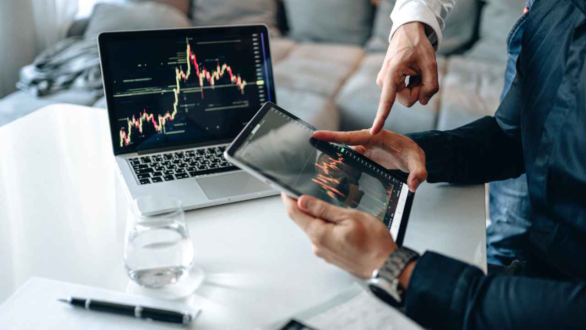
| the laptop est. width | 0.30 meters. |
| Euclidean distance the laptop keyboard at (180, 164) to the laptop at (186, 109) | 0.11 meters. |
